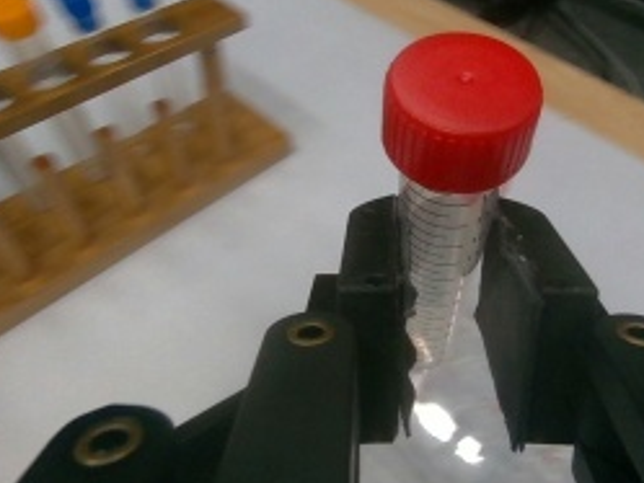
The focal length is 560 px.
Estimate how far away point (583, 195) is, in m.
0.362
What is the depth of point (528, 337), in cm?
7.5
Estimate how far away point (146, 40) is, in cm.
29.6
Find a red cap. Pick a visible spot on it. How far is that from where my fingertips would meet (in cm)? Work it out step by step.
Where the fingertips would meet: at (431, 249), depth ≈ 11.2 cm
Red cap: at (461, 81), depth ≈ 6.0 cm
Ahead = object depth − fingertip depth = 6.0 − 11.2 = -5.2 cm
Right of the fingertips ≈ -0.1 cm
Down from the fingertips ≈ -2.1 cm
Straight-line distance = √(ahead² + right² + down²) = √((-5.2)² + (-0.1)² + (-2.1)²) = 5.6 cm
